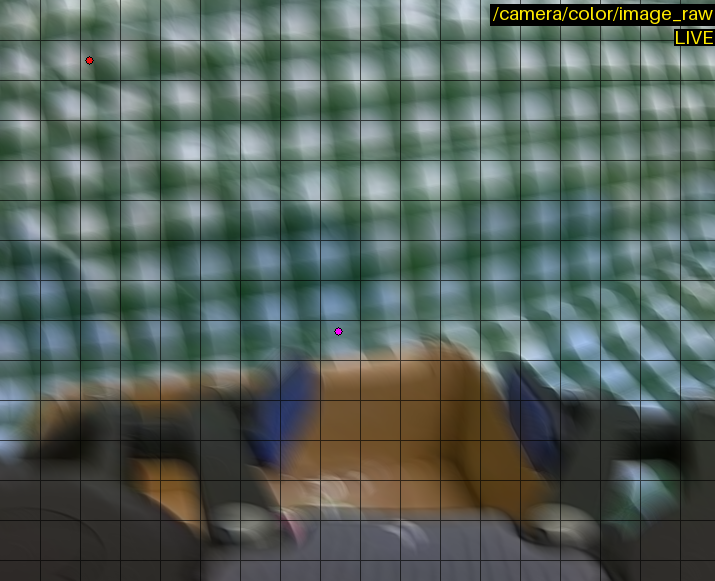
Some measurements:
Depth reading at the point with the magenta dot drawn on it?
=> 0.561 m
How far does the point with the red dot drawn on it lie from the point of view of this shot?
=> 0.462 m
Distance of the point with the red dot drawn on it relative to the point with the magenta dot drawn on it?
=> 0.384 m
